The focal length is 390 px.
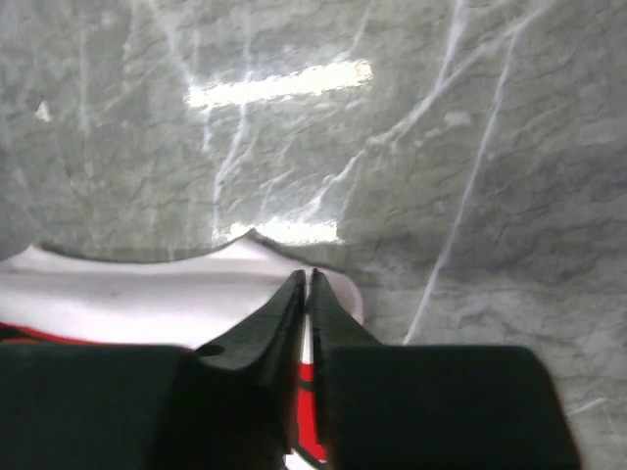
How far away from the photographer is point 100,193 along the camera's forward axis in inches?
8.07

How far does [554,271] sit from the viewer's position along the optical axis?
5.88 inches

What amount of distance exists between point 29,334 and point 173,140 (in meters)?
0.16

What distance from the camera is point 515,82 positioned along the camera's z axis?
131 millimetres

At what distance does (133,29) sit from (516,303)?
20.1 centimetres

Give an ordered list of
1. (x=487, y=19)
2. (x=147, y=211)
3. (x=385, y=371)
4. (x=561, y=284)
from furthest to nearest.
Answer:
(x=147, y=211), (x=561, y=284), (x=487, y=19), (x=385, y=371)

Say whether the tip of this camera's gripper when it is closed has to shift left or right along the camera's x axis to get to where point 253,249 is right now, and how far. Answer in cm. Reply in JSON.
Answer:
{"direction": "left", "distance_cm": 2.8}

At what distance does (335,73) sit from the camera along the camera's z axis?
0.15 m

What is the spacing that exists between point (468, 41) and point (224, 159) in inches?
4.30

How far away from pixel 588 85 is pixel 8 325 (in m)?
0.32

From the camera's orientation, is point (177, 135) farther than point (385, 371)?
Yes

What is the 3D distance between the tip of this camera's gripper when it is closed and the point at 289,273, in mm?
39

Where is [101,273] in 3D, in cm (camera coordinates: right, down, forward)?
(-12.6, 2.4, 21.9)

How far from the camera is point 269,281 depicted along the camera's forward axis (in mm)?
189

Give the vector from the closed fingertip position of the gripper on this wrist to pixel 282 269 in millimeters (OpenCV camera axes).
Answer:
(-13, -1, 38)

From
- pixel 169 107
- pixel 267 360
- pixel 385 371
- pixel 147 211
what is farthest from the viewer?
pixel 147 211

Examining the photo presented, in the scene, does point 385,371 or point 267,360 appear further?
point 267,360

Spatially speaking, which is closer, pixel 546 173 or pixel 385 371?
pixel 385 371

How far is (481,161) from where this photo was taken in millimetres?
143

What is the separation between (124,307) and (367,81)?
0.17m

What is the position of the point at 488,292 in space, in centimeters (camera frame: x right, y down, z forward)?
(7.0, 2.5, 16.0)

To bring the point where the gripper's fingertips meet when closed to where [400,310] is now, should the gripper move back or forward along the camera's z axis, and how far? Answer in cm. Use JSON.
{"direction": "forward", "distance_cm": 2.7}

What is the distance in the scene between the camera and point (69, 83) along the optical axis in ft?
0.61

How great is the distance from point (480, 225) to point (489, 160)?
0.03m

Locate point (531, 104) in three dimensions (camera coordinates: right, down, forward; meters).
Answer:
(0.073, -0.045, 0.132)

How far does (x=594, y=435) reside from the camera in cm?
16.8

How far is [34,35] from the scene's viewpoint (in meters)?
0.18
